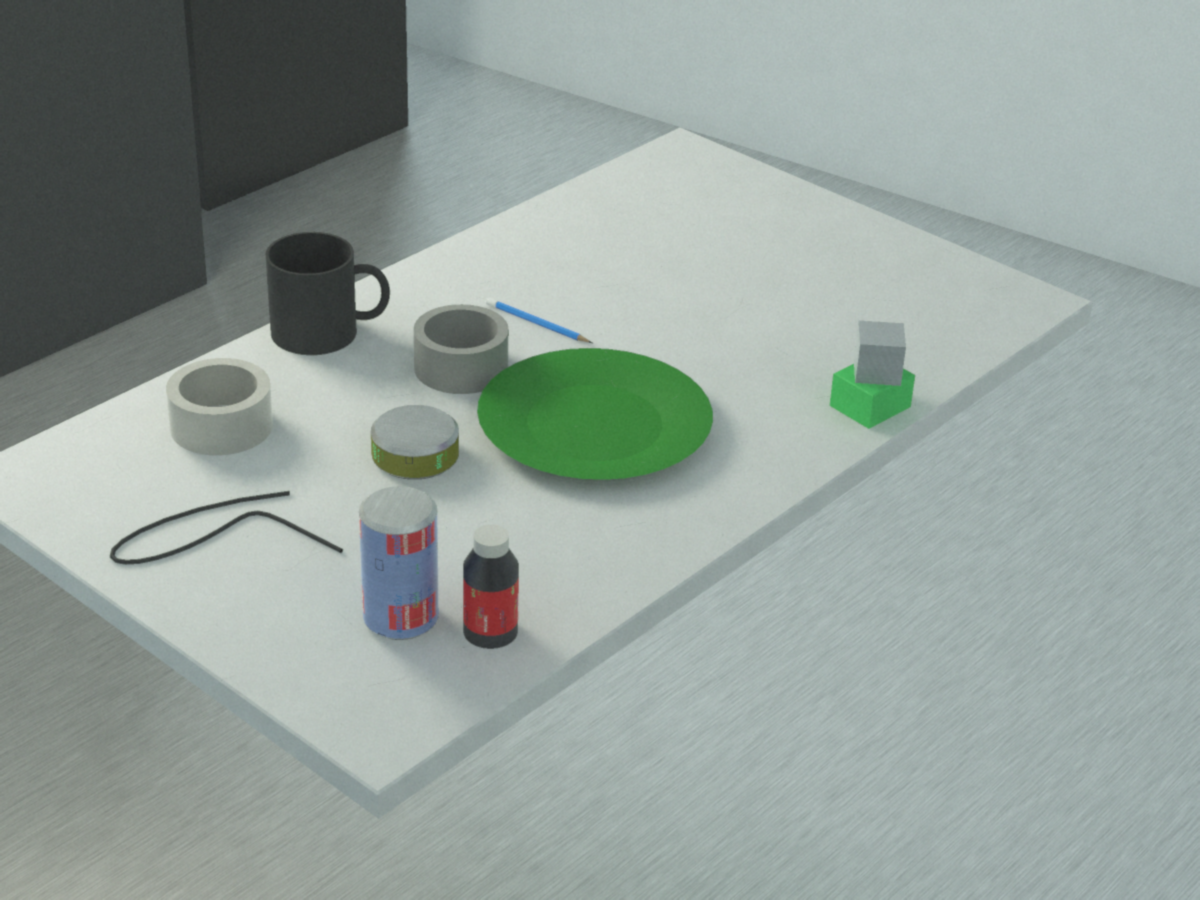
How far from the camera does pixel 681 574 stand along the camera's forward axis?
189.7cm

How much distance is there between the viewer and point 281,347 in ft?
7.169

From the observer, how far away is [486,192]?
446.5cm

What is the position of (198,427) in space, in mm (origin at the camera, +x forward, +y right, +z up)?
(2008, -385, 22)

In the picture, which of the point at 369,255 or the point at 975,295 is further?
the point at 369,255

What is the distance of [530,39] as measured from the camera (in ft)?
15.982

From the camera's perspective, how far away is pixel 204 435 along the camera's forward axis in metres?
2.012

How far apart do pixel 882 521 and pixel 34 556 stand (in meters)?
1.917

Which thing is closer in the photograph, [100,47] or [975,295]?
[975,295]

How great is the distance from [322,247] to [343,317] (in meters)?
0.086

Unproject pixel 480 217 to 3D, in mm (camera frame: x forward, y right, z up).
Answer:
(4374, -250, 486)

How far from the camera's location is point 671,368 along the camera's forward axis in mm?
2149

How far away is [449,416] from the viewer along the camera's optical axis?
2031mm

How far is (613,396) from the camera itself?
2.126m

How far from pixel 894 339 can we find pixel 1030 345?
0.785 ft

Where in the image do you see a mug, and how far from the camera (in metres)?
(316, 293), 2.137 metres

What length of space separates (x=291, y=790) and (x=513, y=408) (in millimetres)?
1082

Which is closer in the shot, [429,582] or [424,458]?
[429,582]
